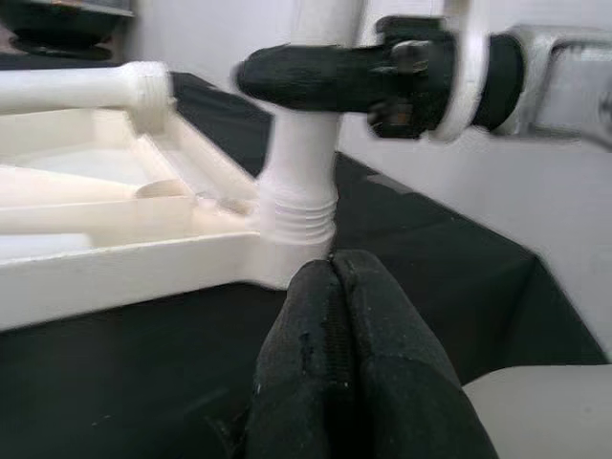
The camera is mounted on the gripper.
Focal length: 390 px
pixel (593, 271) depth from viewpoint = 13.9 inches
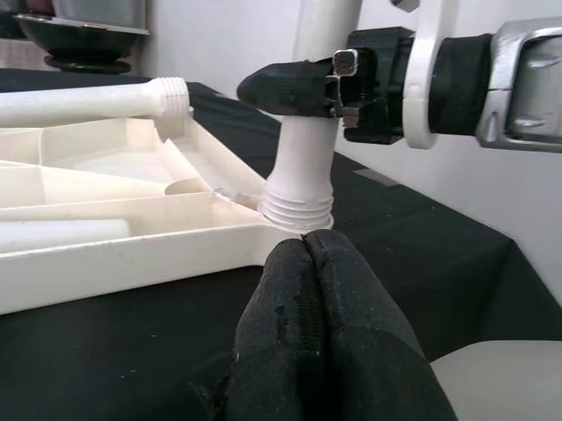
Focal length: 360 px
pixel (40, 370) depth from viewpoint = 7.3 inches
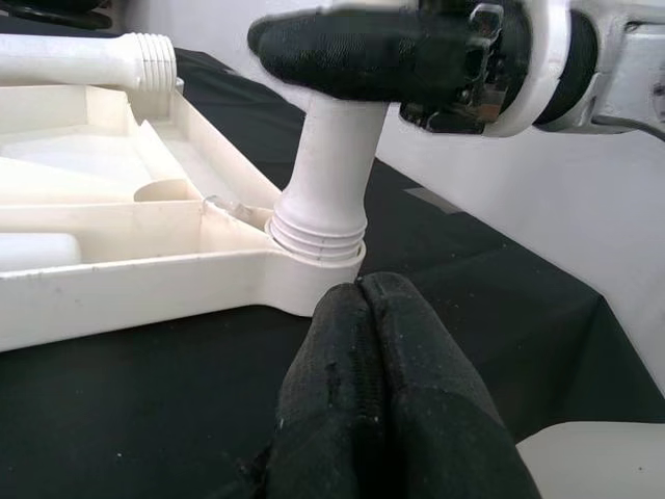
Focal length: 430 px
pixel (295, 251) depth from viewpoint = 9.1 inches
